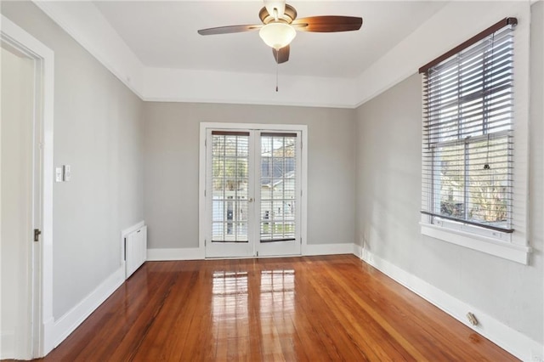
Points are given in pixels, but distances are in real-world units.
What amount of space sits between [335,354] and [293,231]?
7.99ft

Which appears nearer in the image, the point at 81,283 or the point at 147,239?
the point at 81,283

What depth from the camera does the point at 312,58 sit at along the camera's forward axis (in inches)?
139

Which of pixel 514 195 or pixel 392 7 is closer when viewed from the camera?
pixel 514 195

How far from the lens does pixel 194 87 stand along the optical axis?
156 inches

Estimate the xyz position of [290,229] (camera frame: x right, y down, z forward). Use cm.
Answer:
(30, 80, 427)

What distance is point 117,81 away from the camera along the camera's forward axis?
3.05 m

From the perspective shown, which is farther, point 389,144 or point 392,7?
point 389,144

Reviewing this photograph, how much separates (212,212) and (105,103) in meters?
2.03

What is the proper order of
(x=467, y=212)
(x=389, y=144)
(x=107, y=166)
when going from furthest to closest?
(x=389, y=144) > (x=107, y=166) > (x=467, y=212)

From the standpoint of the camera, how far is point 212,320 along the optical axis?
7.64 ft

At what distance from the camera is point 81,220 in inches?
92.1

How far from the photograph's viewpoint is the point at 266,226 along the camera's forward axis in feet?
13.8

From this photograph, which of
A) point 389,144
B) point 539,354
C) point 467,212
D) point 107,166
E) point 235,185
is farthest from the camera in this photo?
point 235,185

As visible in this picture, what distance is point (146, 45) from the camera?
3227 mm

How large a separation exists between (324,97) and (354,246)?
8.24 ft

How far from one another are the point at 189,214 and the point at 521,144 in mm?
3842

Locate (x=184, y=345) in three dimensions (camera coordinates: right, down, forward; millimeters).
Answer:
(-668, 1260, 1994)

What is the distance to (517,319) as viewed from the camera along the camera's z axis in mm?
1878

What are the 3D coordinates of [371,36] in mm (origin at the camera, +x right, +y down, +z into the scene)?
(1141, -1655, 2973)

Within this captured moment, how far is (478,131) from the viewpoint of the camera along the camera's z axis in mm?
2188

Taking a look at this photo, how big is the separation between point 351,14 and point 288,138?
201cm

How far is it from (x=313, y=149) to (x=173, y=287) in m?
2.83
